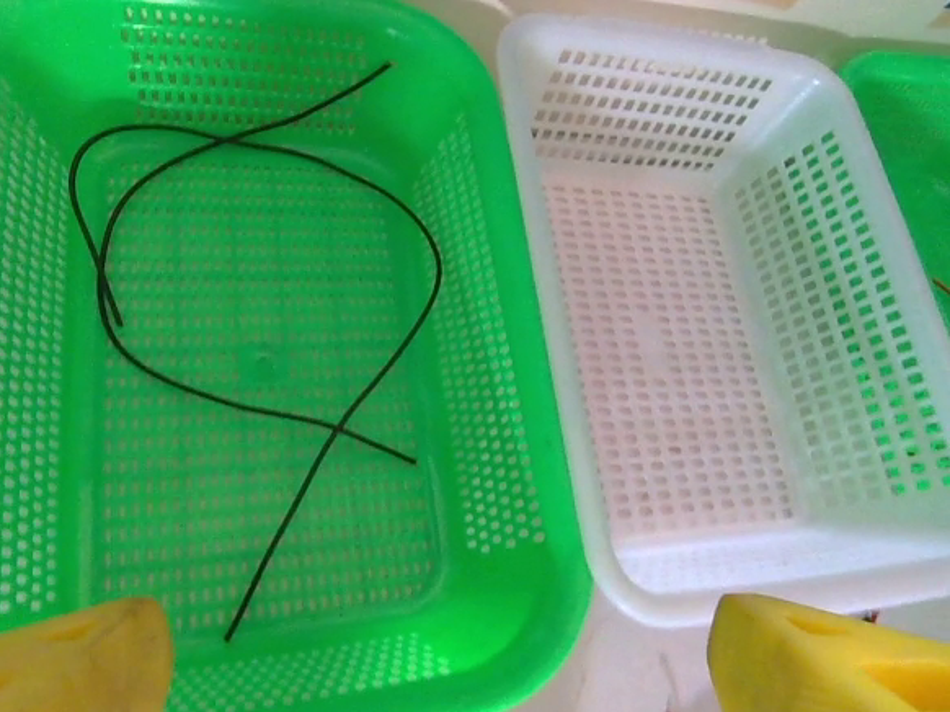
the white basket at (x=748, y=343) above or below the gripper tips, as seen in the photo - Above.
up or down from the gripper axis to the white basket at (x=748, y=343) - Down.
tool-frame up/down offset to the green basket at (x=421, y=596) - 18 cm down.
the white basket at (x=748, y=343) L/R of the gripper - Right.
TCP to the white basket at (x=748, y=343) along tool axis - 37 cm.
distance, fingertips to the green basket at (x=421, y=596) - 27 cm.
